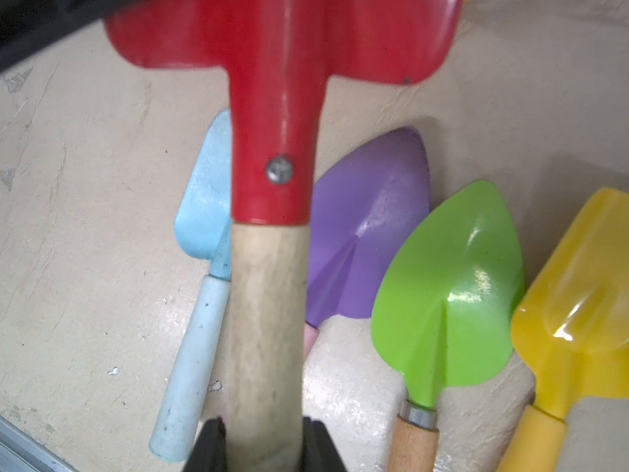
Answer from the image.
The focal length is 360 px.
Tell me the distance from the camera to the spot at pixel (435,96).
A: 364 millimetres
B: 213 millimetres
B: 213 millimetres
Need depth of the spot at pixel (264,329) from the camera.
A: 75 millimetres
B: 110 millimetres
A: 75 millimetres
Estimate depth: the spot at pixel (468,216).
A: 74 millimetres
B: 121 millimetres
C: 199 millimetres
C: 199 millimetres
What's the distance from my viewpoint to the spot at pixel (521,112)?
A: 206 millimetres
B: 290 millimetres
A: 206 millimetres
